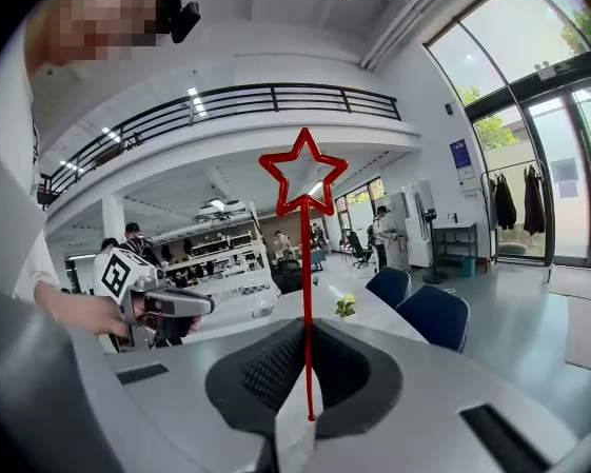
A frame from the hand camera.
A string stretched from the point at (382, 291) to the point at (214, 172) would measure 312.9cm.
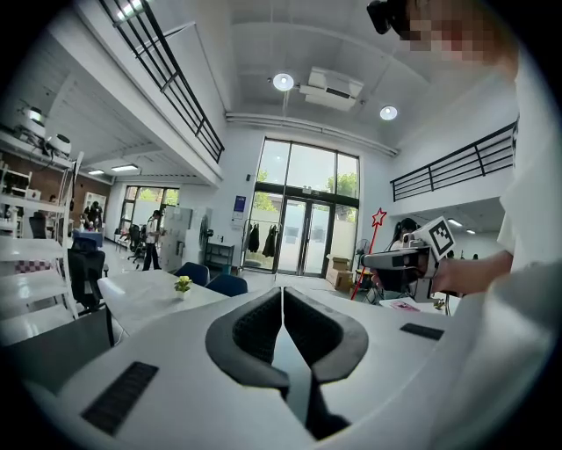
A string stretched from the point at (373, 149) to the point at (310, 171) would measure 306.9cm.
